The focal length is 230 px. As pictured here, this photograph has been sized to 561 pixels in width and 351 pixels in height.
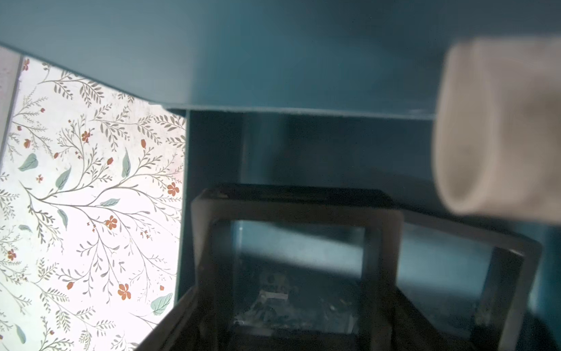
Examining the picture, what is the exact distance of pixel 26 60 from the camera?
1.058 feet

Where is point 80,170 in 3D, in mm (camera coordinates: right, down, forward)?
(-249, -6, 298)

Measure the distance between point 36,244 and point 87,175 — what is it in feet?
0.37

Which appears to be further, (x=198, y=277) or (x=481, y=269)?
(x=481, y=269)

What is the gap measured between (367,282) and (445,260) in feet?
0.28

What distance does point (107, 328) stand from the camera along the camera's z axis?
0.926 ft

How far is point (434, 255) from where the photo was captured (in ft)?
0.42

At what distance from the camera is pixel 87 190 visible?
0.966ft

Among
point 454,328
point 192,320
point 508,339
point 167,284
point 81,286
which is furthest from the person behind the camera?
point 81,286

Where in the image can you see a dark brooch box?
(297,273)

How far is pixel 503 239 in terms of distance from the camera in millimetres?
105

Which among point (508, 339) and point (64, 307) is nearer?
point (508, 339)

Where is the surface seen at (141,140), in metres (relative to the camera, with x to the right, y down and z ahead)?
(-0.163, -0.038, 0.277)

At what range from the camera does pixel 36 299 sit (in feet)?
1.01

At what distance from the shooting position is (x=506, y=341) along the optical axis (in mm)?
105

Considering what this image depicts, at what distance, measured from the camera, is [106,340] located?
28.2cm

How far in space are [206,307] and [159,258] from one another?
22.9 centimetres

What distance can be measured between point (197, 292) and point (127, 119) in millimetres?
279
